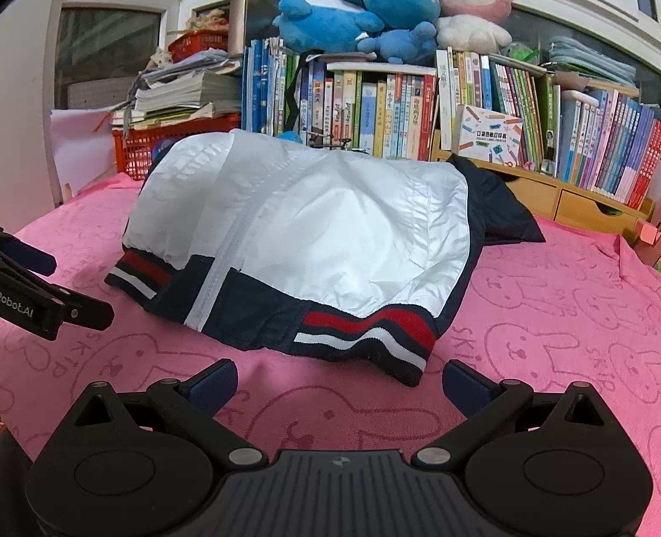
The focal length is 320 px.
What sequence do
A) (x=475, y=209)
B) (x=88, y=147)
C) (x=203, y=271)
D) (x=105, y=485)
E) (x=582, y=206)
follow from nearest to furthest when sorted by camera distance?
(x=105, y=485) < (x=203, y=271) < (x=475, y=209) < (x=582, y=206) < (x=88, y=147)

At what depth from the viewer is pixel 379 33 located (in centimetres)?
48.4

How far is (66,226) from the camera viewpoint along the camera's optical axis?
1.343 feet

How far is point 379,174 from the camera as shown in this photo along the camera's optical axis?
1.073ft

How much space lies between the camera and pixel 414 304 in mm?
200

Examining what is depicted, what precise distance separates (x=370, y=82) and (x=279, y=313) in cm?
50.2

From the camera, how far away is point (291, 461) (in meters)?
0.054

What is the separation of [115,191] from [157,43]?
49.7cm

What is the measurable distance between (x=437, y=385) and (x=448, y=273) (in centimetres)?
8.4

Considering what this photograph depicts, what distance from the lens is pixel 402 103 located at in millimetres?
519

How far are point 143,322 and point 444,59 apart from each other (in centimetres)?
61.7

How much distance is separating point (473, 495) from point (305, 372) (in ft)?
0.497

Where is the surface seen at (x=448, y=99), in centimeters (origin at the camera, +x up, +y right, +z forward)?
(31.8, 21.6, 51.4)

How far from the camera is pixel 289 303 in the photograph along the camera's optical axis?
226 mm

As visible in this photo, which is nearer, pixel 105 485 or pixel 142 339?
pixel 105 485

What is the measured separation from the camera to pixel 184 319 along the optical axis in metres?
0.204

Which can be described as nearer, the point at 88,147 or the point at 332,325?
the point at 332,325

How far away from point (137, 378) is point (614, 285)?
1.728 feet

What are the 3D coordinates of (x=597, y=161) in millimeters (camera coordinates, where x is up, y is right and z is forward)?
(212, 496, 426)

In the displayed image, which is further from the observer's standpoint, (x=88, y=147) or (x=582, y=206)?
(x=88, y=147)

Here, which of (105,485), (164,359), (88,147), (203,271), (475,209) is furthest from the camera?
(88,147)

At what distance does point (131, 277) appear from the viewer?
249 millimetres

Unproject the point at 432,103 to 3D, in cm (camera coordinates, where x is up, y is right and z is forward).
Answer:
(27.9, 16.8, 47.4)
